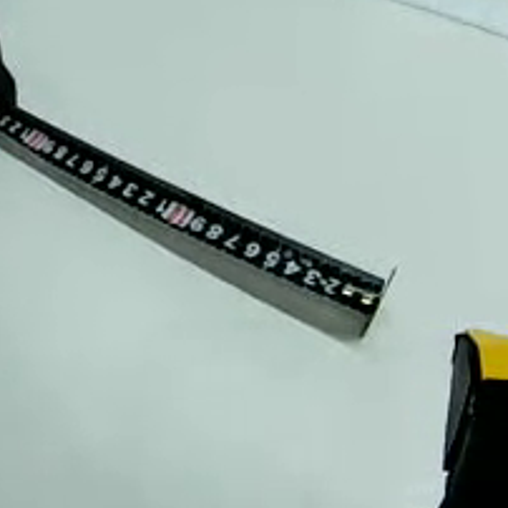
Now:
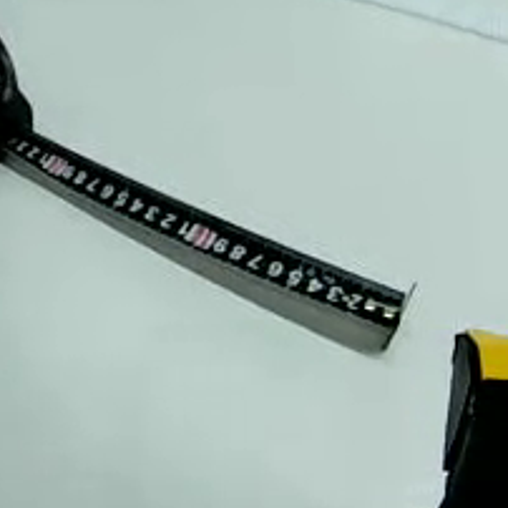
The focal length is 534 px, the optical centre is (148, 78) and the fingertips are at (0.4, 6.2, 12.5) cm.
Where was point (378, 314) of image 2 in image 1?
[356, 300]
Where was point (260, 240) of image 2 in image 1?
[238, 220]
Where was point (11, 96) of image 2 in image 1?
out of view
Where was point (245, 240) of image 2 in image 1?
[222, 219]
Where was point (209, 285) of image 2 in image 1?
[187, 265]
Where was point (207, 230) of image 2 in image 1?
[185, 208]
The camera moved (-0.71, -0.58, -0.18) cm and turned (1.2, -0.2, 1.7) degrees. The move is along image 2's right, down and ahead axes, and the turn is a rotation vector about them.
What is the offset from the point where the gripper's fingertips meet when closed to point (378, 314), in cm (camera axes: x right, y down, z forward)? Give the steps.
Same point in image 1: (356, 300)
Lens distortion: too large to triangulate
Depth ≈ 19.6 cm
Right of the camera ≈ 9.7 cm
Down from the camera ≈ 10.0 cm
Offset = (right, down, depth) − fingertips = (9.7, 10.0, 19.6) − (0.4, 6.2, 12.5) = (9.3, 3.8, 7.1) cm
Between the fingers? no
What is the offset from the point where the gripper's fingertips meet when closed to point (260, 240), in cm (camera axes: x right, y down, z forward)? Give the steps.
Same point in image 1: (238, 220)
Lens distortion: too large to triangulate
Depth ≈ 24.0 cm
Right of the camera ≈ 5.3 cm
Down from the camera ≈ 7.6 cm
Offset = (right, down, depth) − fingertips = (5.3, 7.6, 24.0) − (0.4, 6.2, 12.5) = (4.9, 1.4, 11.5) cm
Between the fingers? no
